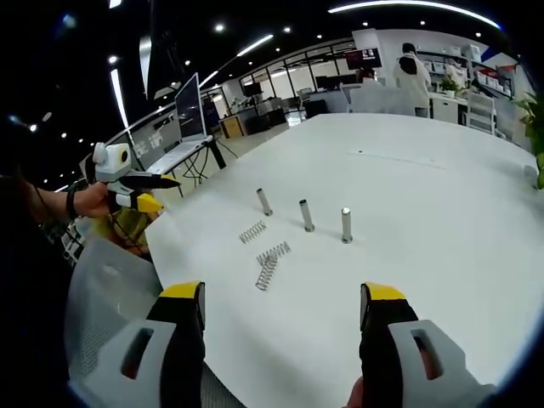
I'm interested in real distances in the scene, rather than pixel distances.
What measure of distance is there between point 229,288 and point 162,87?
6170mm

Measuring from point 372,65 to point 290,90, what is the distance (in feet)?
11.78

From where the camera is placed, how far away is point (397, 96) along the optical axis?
81.5cm

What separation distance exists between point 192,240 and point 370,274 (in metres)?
0.36

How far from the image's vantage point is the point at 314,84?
15.898ft

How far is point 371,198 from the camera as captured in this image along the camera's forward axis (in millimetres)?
315

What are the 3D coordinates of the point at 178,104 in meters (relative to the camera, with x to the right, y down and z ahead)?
(-0.452, -0.465, 0.619)

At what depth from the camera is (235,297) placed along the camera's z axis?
0.759 feet

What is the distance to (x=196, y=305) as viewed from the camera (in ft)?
0.22

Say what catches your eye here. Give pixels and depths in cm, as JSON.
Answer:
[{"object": "pins", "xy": [306, 215], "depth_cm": 27.8}]

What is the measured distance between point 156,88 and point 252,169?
577.3cm

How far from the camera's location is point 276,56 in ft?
14.48

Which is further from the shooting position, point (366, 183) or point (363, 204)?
point (366, 183)

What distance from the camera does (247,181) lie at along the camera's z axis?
52.6 centimetres

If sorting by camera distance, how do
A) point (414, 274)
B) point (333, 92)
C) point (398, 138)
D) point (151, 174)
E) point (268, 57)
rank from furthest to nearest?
1. point (268, 57)
2. point (333, 92)
3. point (398, 138)
4. point (151, 174)
5. point (414, 274)

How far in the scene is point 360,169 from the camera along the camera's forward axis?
40.5 centimetres

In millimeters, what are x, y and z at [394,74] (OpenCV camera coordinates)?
(1465, -1697, 1458)

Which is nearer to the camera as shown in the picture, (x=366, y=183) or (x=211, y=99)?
(x=366, y=183)
